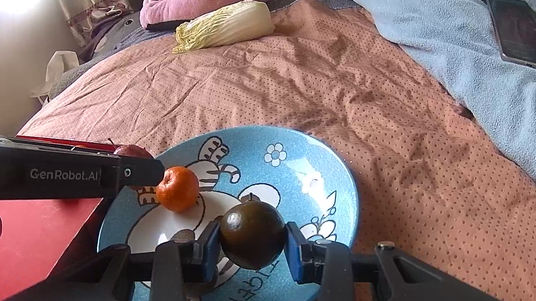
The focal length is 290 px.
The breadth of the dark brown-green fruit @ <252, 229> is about 1.2 inches.
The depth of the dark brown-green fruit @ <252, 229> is 4.9 inches.
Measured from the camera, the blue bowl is 9.7 inches away.
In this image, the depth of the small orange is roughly 9.0 inches.
